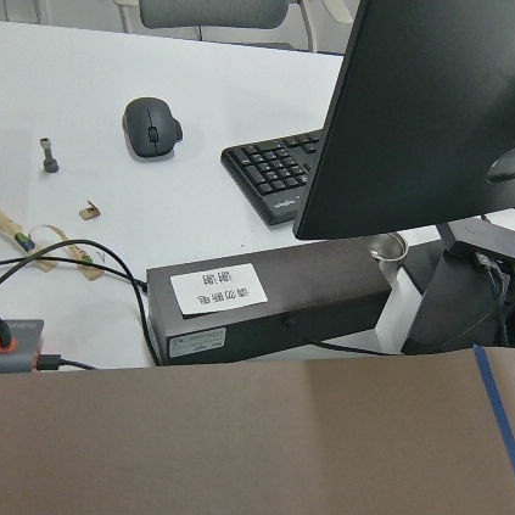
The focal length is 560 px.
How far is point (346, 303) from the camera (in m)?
0.553
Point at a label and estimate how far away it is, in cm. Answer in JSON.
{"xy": [220, 294], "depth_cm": 52.2}
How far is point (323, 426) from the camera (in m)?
0.418
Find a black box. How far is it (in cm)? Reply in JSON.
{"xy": [306, 306], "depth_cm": 53.3}
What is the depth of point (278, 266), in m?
0.559
